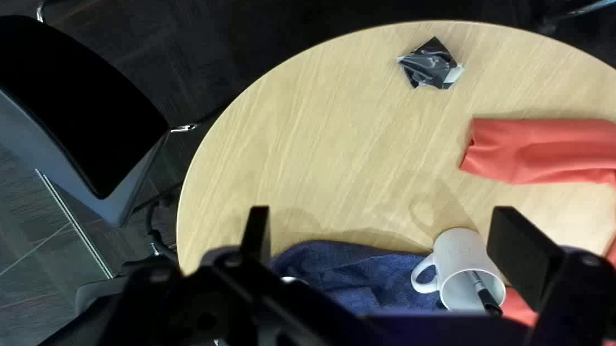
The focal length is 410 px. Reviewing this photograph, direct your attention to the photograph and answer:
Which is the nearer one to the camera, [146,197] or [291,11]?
[291,11]

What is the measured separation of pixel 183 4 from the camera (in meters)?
1.37

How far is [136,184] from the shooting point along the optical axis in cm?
107.8

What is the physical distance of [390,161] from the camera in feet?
2.15

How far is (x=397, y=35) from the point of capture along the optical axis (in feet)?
1.86

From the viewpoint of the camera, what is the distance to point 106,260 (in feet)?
6.12

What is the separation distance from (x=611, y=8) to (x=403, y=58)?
3.340 feet

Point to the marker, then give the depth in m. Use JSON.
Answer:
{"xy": [484, 293], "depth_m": 0.605}

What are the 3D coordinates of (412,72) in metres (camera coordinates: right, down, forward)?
(0.146, -0.140, 0.571)

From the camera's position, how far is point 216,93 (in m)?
1.48

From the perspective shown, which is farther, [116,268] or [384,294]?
[116,268]

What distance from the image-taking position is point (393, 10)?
4.201 feet

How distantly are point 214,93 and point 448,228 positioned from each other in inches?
41.47

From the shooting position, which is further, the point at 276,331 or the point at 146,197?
the point at 146,197

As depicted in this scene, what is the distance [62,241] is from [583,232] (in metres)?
2.00

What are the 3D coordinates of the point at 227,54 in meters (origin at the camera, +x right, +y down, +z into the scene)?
(-0.283, -0.414, 1.418)

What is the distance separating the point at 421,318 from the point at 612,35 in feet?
4.87

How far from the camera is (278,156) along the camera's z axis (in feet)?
2.22
